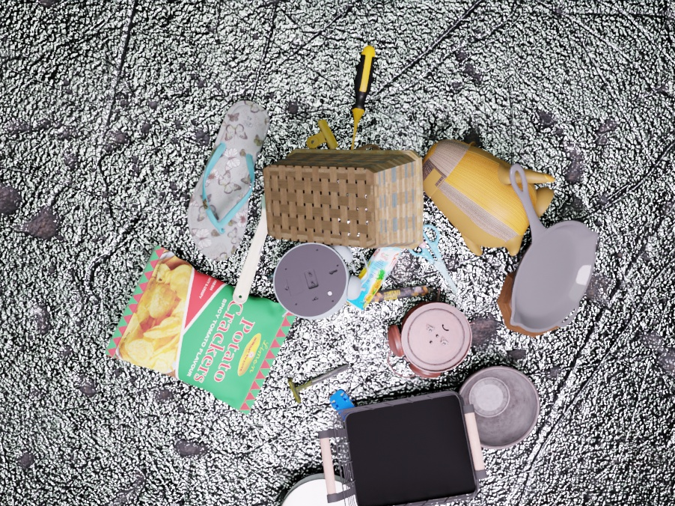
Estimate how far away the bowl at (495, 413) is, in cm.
118.8
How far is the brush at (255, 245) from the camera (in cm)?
112.1
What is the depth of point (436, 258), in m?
1.173
